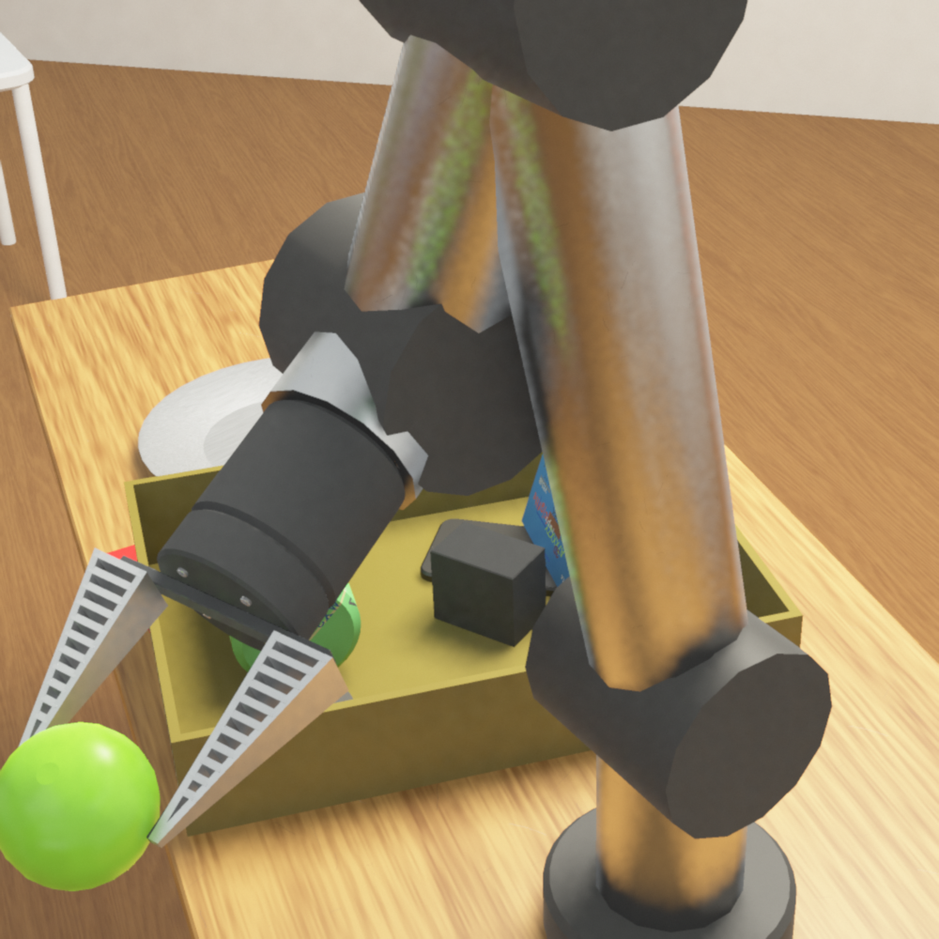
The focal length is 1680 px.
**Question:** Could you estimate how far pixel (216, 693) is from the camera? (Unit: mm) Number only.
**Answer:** 1135

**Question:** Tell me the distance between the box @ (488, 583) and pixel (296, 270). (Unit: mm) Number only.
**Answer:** 416

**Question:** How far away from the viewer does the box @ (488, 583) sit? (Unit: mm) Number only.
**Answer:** 1148

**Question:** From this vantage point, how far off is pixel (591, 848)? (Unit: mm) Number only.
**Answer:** 956

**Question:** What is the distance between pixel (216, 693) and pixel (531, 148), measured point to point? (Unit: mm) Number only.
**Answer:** 602

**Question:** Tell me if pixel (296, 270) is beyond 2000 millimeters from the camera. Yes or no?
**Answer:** no

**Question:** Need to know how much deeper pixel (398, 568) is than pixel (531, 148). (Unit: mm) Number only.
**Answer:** 617

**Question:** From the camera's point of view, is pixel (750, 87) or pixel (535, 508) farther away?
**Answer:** pixel (750, 87)

